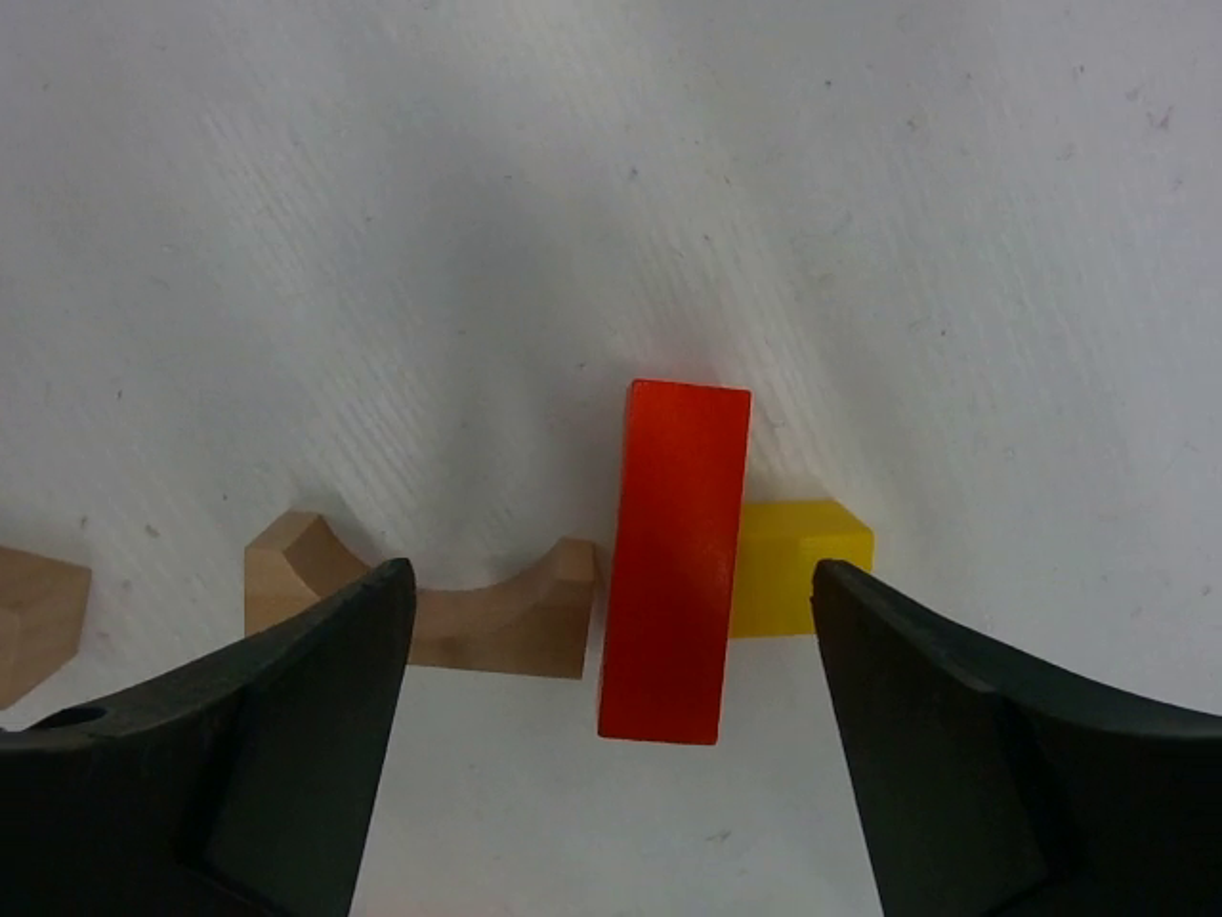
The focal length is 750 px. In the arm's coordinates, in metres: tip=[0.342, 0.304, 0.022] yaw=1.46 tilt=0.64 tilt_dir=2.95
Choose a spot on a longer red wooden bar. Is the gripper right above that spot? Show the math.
Longer red wooden bar: at (673, 558)
Spot straight below the gripper: (619, 559)
Offset right in the picture ~ 0.011 m
Offset up in the picture ~ 0.000 m
Picture right, in the arm's axes = (cos(yaw), sin(yaw)) = (cos(1.46), sin(1.46)) = (0.111, 0.994)
Picture up, in the arm's axes = (-sin(yaw), cos(yaw)) = (-0.994, 0.111)
Move = offset right * picture right + offset up * picture up = 0.011 * (0.111, 0.994) + 0.000 * (-0.994, 0.111) = (0.001, 0.011) m
New position = tip + move = (0.342, 0.304) + (0.001, 0.011) = (0.343, 0.315) m
Length of the move = sqrt(0.001**2 + 0.011**2) = 0.011 m
Lined up (within 0.02 m)? 0.011 < 0.02, so yes
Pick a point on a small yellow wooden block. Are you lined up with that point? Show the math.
Small yellow wooden block: at (802, 566)
Spot straight below the gripper: (619, 559)
Offset right in the picture ~ 0.042 m
Offset up in the picture ~ -0.007 m
Picture right, in the arm's axes = (cos(yaw), sin(yaw)) = (cos(1.46), sin(1.46)) = (0.111, 0.994)
Picture up, in the arm's axes = (-sin(yaw), cos(yaw)) = (-0.994, 0.111)
Move = offset right * picture right + offset up * picture up = 0.042 * (0.111, 0.994) + (-0.007) * (-0.994, 0.111) = (0.012, 0.041) m
New position = tip + move = (0.342, 0.304) + (0.012, 0.041) = (0.354, 0.345) m
Length of the move = sqrt(0.012**2 + 0.041**2) = 0.043 m
Lined up (within 0.02 m)? 0.043 >= 0.02, so no
